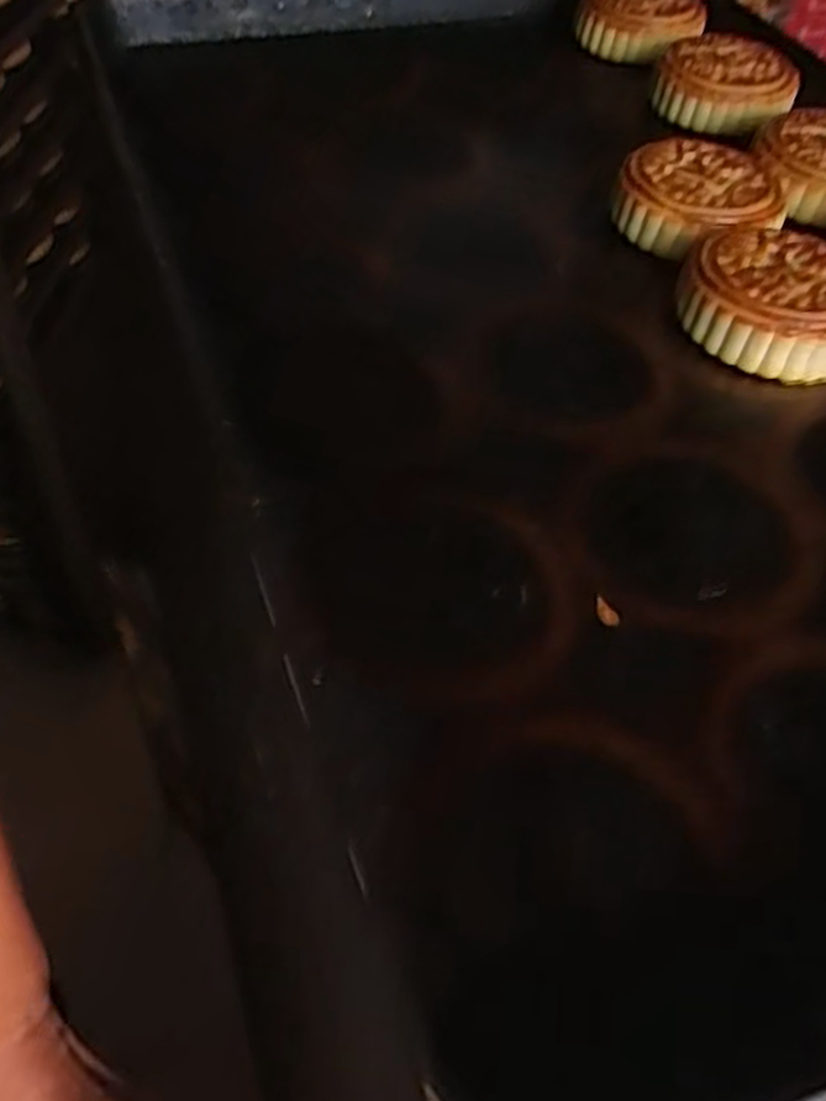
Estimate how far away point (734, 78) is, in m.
0.488
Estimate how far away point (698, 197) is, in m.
0.404
